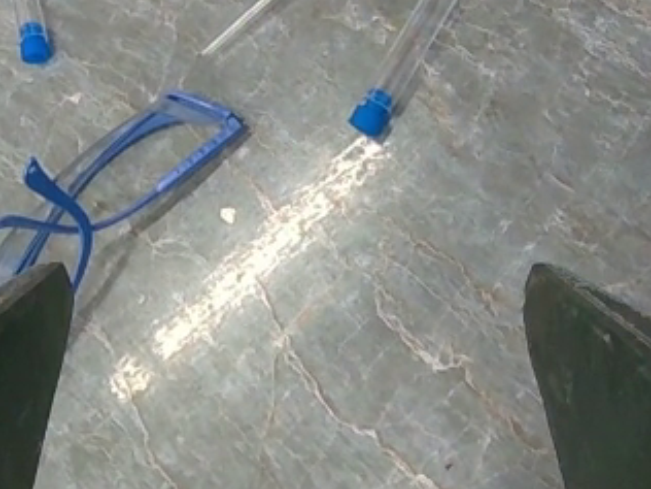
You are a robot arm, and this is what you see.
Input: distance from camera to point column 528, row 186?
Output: 11.8 inches
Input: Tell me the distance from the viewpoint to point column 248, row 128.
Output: 13.3 inches
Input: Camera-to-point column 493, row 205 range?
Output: 12.0 inches
